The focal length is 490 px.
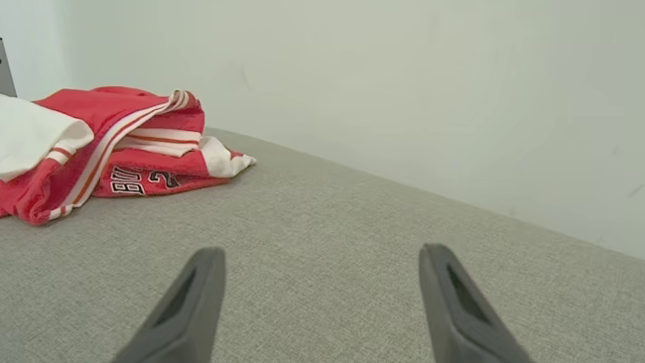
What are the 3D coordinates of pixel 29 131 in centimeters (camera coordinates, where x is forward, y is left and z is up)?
(41.3, 24.2, 4.0)

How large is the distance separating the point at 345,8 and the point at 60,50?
0.798 metres

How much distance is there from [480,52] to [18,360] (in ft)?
1.821

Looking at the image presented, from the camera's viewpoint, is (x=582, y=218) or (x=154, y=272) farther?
(x=582, y=218)

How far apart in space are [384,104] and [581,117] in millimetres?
254

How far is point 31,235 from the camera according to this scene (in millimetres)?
371

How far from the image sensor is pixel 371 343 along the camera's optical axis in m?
0.258

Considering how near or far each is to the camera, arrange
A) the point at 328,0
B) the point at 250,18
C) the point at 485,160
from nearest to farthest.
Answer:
the point at 485,160 < the point at 328,0 < the point at 250,18

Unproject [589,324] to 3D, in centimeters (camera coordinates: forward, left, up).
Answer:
(27.9, -16.3, -8.6)

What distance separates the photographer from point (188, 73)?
3.038 ft

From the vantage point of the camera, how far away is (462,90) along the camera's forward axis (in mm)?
623

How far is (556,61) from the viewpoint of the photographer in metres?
0.551

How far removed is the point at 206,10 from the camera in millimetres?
855

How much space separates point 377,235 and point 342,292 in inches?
3.20

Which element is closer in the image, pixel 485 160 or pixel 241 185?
pixel 241 185

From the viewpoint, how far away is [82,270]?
0.327 m

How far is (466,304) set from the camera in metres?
0.090
